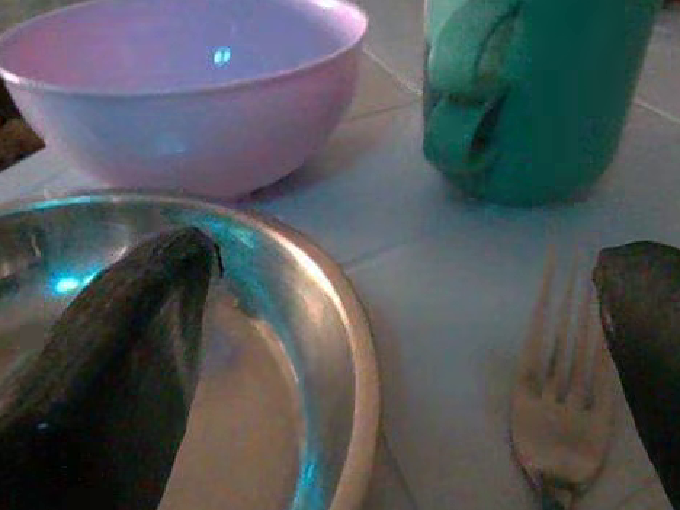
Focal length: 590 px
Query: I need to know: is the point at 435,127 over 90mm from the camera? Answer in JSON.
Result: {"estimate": true}
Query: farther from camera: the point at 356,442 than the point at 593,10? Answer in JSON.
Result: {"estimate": false}
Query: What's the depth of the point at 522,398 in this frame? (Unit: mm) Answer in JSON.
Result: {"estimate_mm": 152}
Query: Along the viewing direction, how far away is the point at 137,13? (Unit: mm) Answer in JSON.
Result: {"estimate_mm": 271}
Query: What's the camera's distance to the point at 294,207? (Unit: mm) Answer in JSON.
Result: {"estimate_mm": 232}
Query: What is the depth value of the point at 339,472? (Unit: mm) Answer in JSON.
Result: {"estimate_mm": 120}
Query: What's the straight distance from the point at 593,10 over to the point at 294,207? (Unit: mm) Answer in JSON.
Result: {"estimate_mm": 125}
